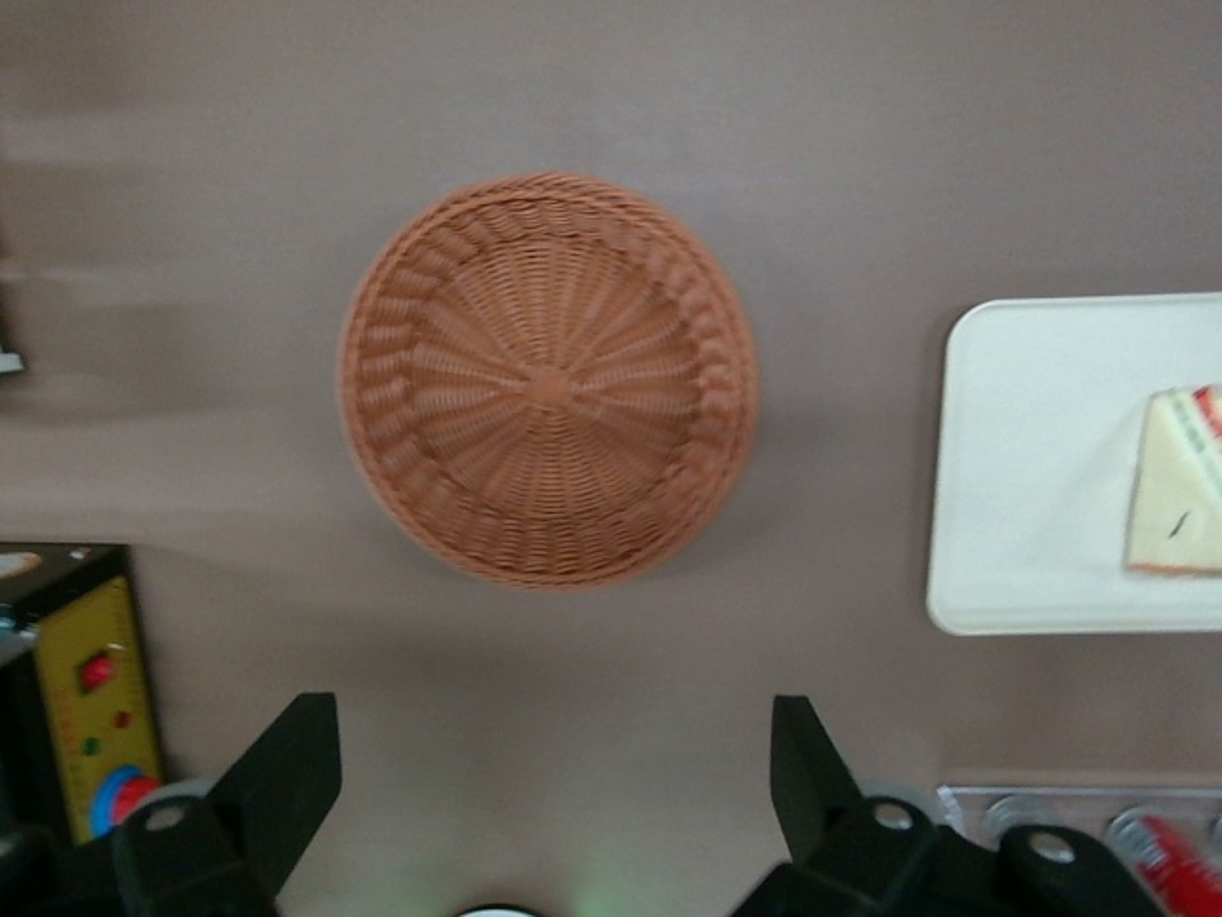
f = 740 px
| true width of the basket | 11 in. |
| sensor-to-basket distance | 22 in. |
